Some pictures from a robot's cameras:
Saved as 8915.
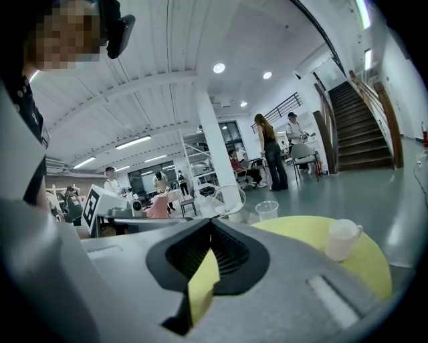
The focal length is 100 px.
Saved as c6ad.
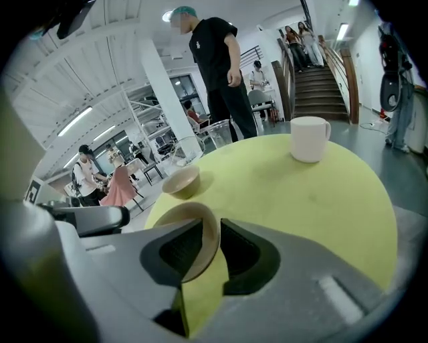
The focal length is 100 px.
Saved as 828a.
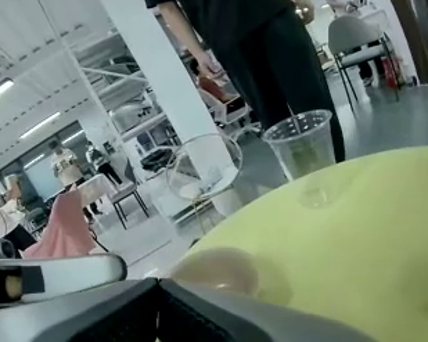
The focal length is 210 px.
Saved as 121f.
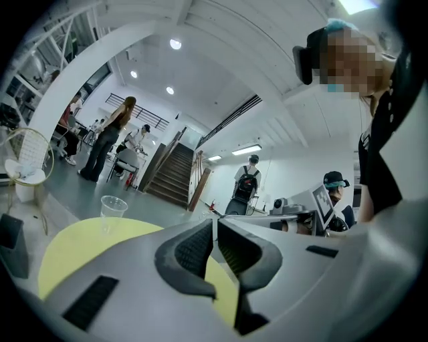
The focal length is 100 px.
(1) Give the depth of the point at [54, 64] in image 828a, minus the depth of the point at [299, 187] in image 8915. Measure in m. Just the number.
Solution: 1.04
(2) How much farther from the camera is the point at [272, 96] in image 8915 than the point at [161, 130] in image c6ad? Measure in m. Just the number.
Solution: 3.59
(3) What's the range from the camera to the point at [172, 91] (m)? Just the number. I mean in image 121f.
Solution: 4.94
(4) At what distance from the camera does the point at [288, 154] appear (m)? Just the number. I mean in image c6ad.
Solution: 0.24
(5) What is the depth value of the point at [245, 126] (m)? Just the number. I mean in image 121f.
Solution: 2.27
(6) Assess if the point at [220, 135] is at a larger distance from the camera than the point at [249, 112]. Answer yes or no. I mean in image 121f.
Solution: Yes.
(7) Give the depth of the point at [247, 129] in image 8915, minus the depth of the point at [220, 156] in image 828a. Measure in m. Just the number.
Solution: 5.26
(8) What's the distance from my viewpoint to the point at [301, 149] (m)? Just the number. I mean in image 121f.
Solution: 1.88
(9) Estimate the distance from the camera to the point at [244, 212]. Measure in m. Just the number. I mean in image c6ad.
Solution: 0.16
